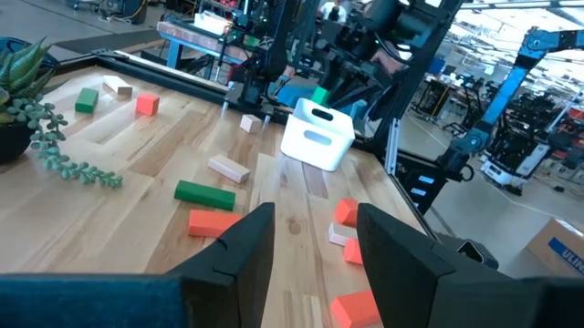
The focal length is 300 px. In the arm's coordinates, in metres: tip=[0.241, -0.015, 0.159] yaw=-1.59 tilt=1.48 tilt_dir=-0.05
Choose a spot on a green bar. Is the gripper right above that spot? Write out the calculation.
Green bar: pixel (193, 192)
Going straight down, the gripper lands: below the image
Gap right in the image ~ -0.090 m
Gap up in the image ~ 0.232 m
Image right, in the arm's axes = (cos(yaw), sin(yaw)) = (cos(-1.59), sin(-1.59)) = (-0.019, -1.000)
Image up, in the arm's axes = (-sin(yaw), cos(yaw)) = (1.000, -0.019)
Move = gap right * image right + gap up * image up = -0.090 * (-0.019, -1.000) + 0.232 * (1.000, -0.019) = (0.234, 0.086) m
Target = tip + move = (0.241, -0.015) + (0.234, 0.086) = (0.475, 0.071) m
Length of the move = sqrt(0.234**2 + 0.086**2) = 0.249 m
Lined up (within 0.02 m)? 0.249 >= 0.02, so no
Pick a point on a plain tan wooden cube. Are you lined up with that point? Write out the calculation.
Plain tan wooden cube: pixel (222, 164)
Going straight down, the gripper lands: below the image
Gap right in the image ~ -0.075 m
Gap up in the image ~ 0.326 m
Image right, in the arm's axes = (cos(yaw), sin(yaw)) = (cos(-1.59), sin(-1.59)) = (-0.019, -1.000)
Image up, in the arm's axes = (-sin(yaw), cos(yaw)) = (1.000, -0.019)
Move = gap right * image right + gap up * image up = -0.075 * (-0.019, -1.000) + 0.326 * (1.000, -0.019) = (0.327, 0.069) m
Target = tip + move = (0.241, -0.015) + (0.327, 0.069) = (0.568, 0.054) m
Length of the move = sqrt(0.327**2 + 0.069**2) = 0.334 m
Lined up (within 0.02 m)? 0.334 >= 0.02, so no
